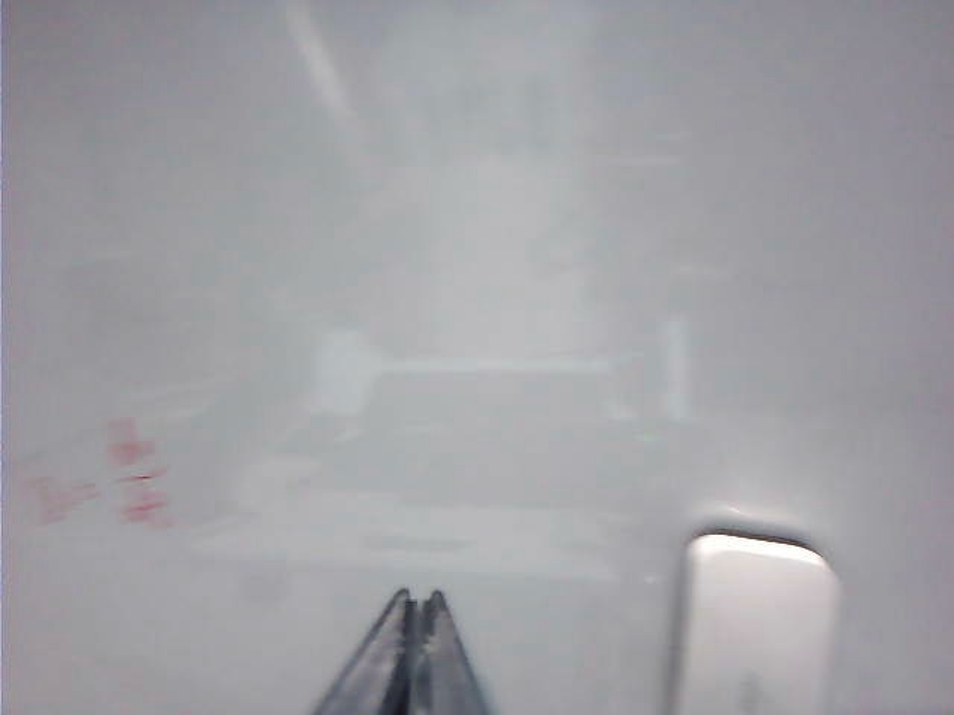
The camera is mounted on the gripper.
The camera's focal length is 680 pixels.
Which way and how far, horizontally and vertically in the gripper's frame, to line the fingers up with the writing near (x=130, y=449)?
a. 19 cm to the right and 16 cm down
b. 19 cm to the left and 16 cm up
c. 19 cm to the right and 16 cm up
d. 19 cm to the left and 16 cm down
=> d
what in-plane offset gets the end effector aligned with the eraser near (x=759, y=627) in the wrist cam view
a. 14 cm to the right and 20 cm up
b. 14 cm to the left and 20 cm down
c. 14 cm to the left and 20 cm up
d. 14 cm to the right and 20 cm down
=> d
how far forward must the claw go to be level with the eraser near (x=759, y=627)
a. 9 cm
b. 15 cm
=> b
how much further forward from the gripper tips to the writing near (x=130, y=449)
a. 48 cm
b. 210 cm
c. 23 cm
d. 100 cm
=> c
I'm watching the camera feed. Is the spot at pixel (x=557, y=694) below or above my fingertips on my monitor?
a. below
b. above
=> a
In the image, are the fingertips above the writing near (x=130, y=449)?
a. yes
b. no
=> b
